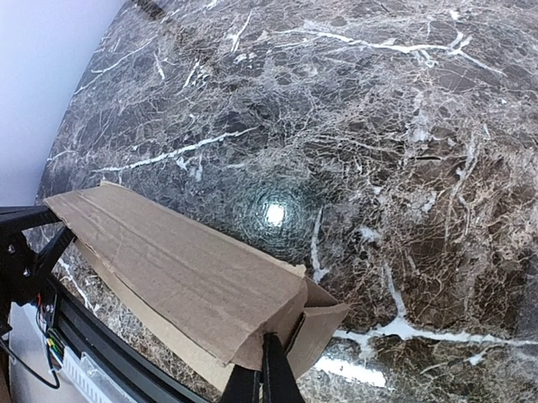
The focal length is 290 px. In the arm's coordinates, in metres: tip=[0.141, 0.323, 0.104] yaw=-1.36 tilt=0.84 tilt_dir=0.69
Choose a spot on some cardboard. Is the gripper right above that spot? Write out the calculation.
Cardboard: at (206, 291)
Going straight down, the gripper lands at: (262, 348)
Error right in the picture ≈ -0.021 m
Error up in the picture ≈ 0.021 m
Picture right, in the arm's axes = (cos(yaw), sin(yaw)) = (cos(-1.36), sin(-1.36)) = (0.209, -0.978)
Picture up, in the arm's axes = (-sin(yaw), cos(yaw)) = (0.978, 0.209)
Move = error right · picture right + error up · picture up = -0.021 · (0.209, -0.978) + 0.021 · (0.978, 0.209) = (0.016, 0.025) m
New position = tip + move = (0.141, 0.323) + (0.016, 0.025) = (0.157, 0.348) m
Length of the move = √(0.016² + 0.025²) = 0.030 m
Lined up (within 0.02 m)? 0.030 ≥ 0.02, so no
